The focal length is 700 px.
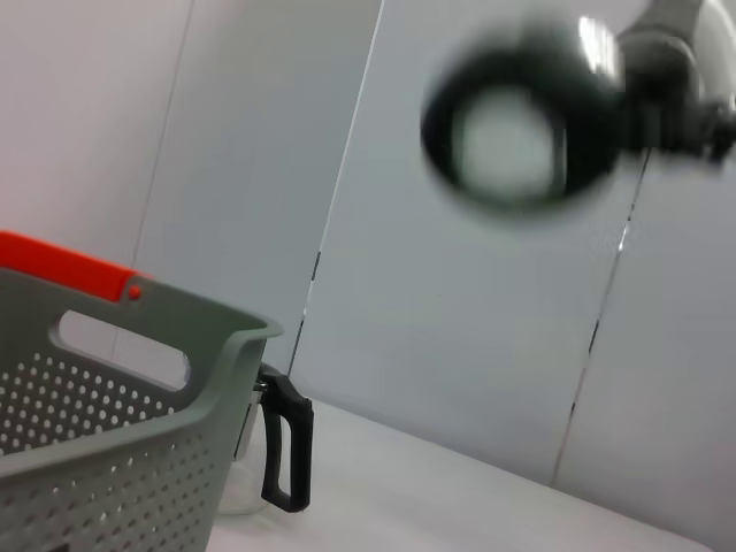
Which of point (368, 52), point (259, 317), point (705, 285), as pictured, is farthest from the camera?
point (368, 52)

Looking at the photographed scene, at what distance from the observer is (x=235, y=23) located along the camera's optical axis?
709 millimetres

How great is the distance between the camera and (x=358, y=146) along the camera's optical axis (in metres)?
1.00

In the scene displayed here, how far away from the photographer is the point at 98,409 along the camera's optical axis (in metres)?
0.46

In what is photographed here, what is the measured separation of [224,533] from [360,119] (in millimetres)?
632

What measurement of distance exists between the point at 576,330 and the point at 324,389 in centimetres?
36.3

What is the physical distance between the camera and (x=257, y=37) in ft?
2.45

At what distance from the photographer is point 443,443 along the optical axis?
0.96 meters

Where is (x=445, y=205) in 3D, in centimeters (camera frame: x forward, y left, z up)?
(96.9, -11.8, 10.4)

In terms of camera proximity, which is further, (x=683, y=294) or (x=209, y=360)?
(x=683, y=294)

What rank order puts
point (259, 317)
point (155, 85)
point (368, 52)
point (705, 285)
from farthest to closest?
point (368, 52) > point (705, 285) > point (155, 85) > point (259, 317)

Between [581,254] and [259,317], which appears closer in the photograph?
[259,317]

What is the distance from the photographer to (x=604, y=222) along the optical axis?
2.962ft

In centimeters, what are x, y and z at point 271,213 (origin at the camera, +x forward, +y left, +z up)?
(86.5, 10.9, 8.3)

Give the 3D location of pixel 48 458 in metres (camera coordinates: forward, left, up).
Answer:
(0.241, 0.106, -0.061)

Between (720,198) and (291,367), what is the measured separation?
0.61 metres

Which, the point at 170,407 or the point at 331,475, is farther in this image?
the point at 331,475

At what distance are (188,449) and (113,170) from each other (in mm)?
343

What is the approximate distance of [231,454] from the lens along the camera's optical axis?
0.39 m

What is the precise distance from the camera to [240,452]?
0.63 meters

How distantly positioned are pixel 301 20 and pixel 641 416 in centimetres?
63.6

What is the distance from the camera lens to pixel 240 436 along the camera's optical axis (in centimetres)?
60.0

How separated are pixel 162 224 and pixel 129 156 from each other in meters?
0.08
